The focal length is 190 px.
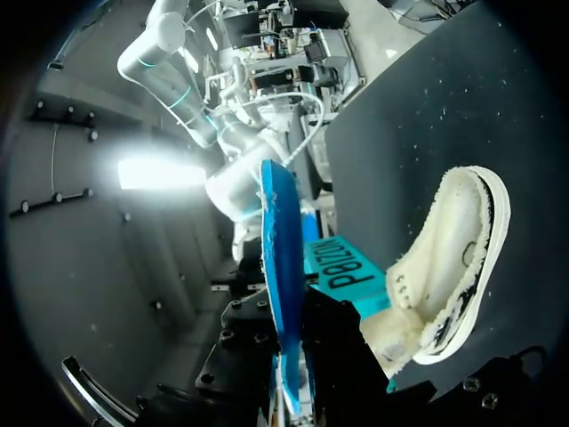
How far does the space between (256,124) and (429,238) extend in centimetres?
148.2

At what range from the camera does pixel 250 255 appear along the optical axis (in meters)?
0.246

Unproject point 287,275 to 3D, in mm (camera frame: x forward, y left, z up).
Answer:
(74, 1, -23)

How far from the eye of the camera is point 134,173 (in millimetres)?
1431

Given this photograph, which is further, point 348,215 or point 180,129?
point 180,129

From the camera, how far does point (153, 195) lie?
2.673 meters

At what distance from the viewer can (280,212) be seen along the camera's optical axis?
0.072 m

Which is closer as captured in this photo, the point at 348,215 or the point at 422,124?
the point at 422,124

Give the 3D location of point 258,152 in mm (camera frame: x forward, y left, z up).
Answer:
(342, 61, 127)

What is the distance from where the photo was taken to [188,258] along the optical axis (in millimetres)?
3646

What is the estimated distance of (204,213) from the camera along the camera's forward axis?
463.7cm

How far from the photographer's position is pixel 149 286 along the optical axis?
7.640ft

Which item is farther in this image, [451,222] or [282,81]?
[282,81]

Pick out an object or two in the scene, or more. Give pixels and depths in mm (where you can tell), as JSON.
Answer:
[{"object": "insole", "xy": [280, 258], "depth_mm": 72}, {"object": "shoe", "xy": [444, 268]}]

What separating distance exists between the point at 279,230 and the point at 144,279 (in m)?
3.338

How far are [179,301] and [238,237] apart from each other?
3766mm

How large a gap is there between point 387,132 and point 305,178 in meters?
1.190

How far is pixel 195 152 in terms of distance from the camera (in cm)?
386.3
